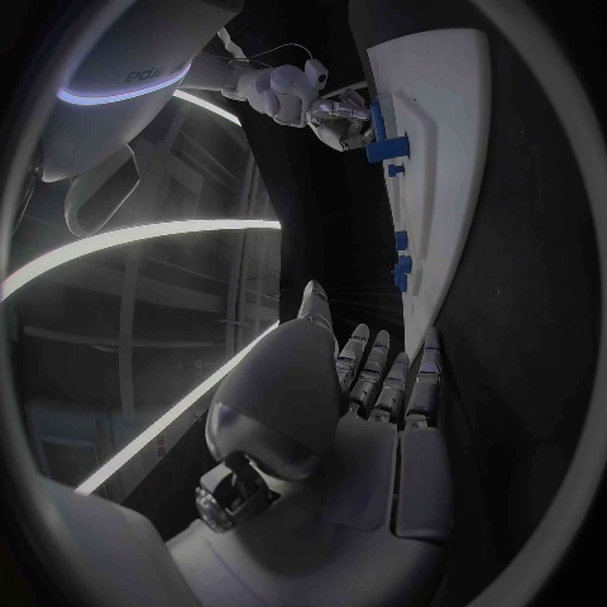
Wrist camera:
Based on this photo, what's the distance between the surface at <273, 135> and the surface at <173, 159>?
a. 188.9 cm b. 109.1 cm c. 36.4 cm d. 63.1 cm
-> a
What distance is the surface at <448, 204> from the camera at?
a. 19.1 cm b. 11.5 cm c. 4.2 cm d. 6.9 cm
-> d
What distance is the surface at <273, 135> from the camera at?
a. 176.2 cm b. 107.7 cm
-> b
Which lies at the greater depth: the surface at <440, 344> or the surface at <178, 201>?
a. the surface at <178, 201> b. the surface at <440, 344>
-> a
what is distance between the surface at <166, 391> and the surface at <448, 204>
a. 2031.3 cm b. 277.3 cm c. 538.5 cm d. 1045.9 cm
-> b
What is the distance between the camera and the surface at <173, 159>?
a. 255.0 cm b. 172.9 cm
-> b
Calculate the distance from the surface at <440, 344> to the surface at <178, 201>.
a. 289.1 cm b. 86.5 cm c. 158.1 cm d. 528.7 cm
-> a
